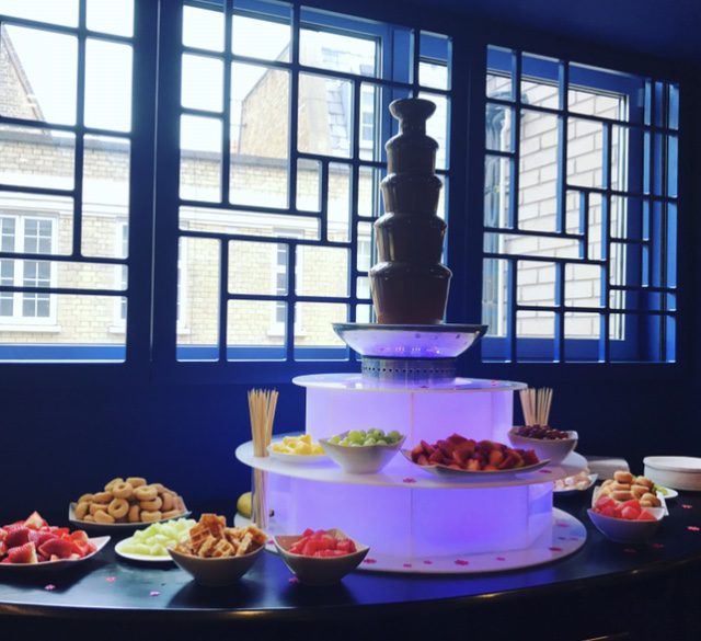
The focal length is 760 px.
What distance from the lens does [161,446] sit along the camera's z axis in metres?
2.31

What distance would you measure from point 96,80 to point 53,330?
0.77m

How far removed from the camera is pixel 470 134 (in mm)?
2742

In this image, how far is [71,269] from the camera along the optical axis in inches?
90.4

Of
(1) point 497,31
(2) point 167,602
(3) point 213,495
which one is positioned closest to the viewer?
(2) point 167,602

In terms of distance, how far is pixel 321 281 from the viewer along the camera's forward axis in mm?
2650

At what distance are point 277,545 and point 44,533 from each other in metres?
0.52

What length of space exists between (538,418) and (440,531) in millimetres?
710

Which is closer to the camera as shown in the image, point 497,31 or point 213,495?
point 213,495

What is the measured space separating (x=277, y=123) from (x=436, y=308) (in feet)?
3.13

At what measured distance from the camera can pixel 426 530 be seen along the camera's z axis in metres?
1.79

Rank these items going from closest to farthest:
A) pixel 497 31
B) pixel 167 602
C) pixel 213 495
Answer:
pixel 167 602
pixel 213 495
pixel 497 31

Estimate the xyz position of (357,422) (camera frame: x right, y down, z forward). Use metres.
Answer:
(0.02, 0.26, 1.90)

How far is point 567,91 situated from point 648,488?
1.56m

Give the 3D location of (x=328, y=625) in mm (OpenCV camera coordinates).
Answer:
(-43, 585, 1456)

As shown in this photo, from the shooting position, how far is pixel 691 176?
3180 mm

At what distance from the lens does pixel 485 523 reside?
1.82m

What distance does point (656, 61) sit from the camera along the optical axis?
3.11 m

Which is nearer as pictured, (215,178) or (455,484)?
(455,484)

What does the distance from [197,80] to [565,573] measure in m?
1.79

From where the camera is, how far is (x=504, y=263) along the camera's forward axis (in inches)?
117

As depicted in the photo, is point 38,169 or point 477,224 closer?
point 38,169

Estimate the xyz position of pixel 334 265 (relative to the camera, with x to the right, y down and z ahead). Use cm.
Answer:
(-6, -19, 267)
